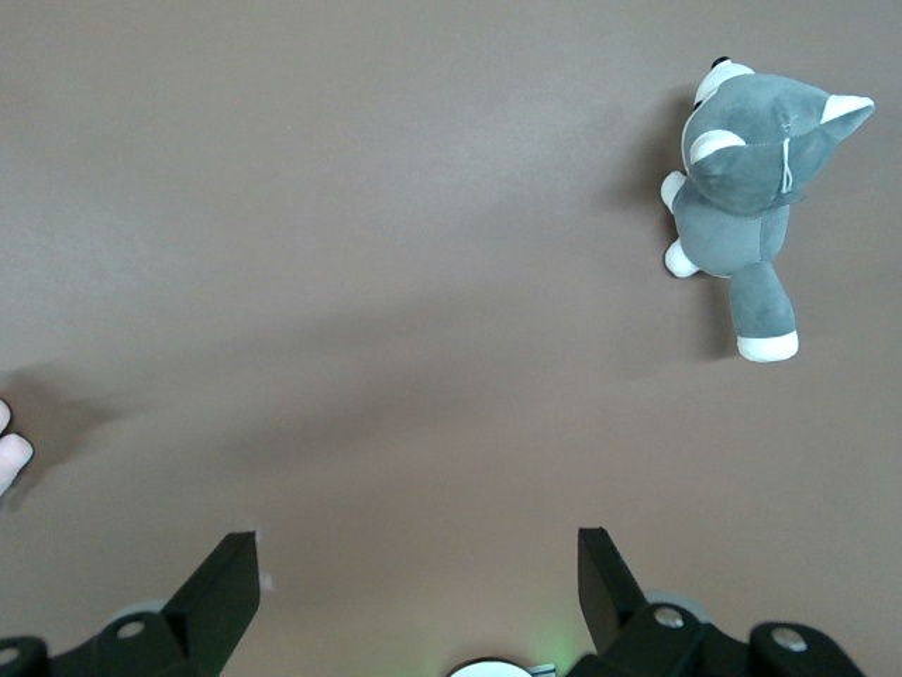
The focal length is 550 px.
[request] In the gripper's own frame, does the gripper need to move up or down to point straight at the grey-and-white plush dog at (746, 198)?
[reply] up
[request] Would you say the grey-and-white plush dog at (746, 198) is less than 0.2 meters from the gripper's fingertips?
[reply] no
